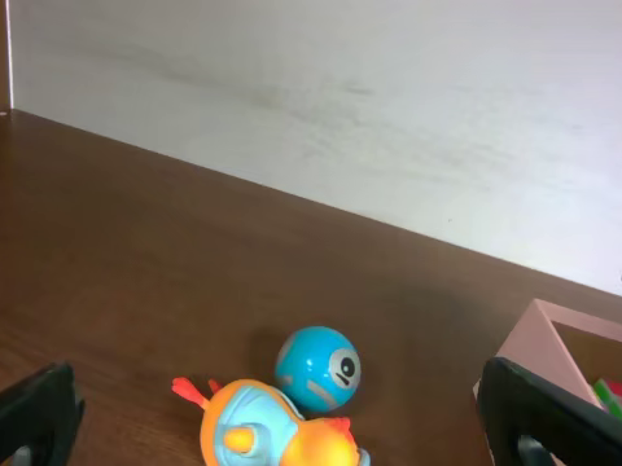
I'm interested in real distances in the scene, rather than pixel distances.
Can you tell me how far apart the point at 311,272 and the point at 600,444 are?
39.8 cm

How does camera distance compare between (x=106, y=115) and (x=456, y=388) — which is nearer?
(x=456, y=388)

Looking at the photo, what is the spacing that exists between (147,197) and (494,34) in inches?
18.31

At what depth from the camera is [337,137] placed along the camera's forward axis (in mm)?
592

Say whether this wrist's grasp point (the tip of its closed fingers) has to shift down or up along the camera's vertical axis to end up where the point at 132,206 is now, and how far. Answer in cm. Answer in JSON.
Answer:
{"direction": "up", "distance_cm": 6.5}

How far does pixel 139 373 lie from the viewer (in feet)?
0.940

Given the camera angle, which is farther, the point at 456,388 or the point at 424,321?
the point at 424,321

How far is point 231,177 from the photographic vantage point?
62.7 centimetres

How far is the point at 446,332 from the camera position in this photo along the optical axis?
43.1cm

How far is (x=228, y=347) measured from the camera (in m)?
0.332

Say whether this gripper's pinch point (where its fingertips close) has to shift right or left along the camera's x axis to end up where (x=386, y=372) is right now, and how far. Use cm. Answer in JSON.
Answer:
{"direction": "right", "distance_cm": 7.0}

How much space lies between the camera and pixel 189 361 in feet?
1.011

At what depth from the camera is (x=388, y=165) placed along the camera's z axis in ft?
1.957

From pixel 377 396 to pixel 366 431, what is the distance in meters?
0.037

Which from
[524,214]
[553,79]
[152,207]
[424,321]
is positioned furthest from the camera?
[524,214]

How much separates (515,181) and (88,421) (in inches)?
22.00

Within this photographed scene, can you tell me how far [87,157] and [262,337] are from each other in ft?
1.284

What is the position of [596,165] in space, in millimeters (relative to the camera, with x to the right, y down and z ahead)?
(365, -87, 558)

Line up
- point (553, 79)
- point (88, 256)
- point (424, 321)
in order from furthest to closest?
1. point (553, 79)
2. point (424, 321)
3. point (88, 256)

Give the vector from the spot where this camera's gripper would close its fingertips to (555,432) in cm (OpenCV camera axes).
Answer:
(4.8, 0.0, -2.2)

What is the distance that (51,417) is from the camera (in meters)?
0.081

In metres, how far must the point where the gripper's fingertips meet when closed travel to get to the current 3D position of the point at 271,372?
0.240

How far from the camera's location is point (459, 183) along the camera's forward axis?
592 millimetres

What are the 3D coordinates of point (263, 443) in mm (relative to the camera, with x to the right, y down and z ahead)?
(-25, 110, 218)

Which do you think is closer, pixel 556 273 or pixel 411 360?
pixel 411 360

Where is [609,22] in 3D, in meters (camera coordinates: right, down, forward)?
(0.339, -0.240, 0.497)

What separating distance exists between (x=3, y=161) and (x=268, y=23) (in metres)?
0.379
